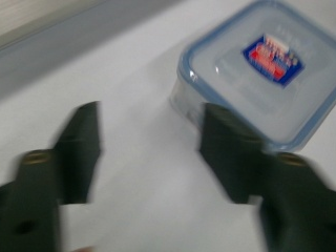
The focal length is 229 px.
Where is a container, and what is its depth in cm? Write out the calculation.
Position in the image: (267, 71)
Edge pixels: (202, 38), (322, 119)
Span in the image = sqrt((322 - 202)^2 + (119 - 38)^2) = 145 px
Actual span: about 9.1 cm
Distance from the camera = focal length * actual span / span in the image = 229 * 9.1 / 145 = 14.4 cm
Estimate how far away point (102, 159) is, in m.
0.164
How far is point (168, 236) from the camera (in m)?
0.147
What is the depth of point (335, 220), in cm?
5.2
